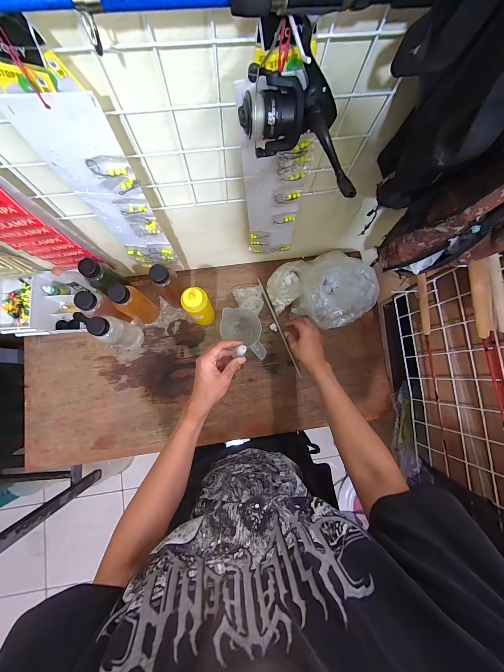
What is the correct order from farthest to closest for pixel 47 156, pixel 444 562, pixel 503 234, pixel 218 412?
pixel 218 412 > pixel 503 234 > pixel 47 156 > pixel 444 562

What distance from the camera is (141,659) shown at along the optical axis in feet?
0.63

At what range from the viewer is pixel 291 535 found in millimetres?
266

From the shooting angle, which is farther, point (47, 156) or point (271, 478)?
point (271, 478)

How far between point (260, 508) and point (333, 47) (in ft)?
1.72

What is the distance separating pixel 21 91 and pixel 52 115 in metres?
0.03

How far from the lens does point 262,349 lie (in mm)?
643

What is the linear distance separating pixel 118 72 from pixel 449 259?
1.676 feet

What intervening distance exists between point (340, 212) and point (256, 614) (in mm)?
657

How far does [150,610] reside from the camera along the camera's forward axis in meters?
0.23

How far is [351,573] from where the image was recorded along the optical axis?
238mm

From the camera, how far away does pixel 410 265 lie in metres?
0.48

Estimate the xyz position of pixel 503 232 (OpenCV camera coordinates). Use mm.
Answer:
(344, -141, 347)

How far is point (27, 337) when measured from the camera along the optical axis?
2.280 feet

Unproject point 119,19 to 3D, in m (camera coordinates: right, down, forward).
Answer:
(-0.120, -0.287, 0.230)

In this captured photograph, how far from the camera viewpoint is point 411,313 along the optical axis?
2.298 ft

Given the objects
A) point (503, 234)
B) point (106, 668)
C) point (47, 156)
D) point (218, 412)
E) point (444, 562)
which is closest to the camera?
point (106, 668)

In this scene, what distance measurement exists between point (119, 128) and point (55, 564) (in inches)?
73.91

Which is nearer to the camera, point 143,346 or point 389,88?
point 389,88

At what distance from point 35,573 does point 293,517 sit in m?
1.72

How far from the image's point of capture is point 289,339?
64.4 cm

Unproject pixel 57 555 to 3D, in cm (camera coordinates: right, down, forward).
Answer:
(-97.7, 110.3, 127.7)

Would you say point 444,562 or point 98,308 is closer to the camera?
point 444,562
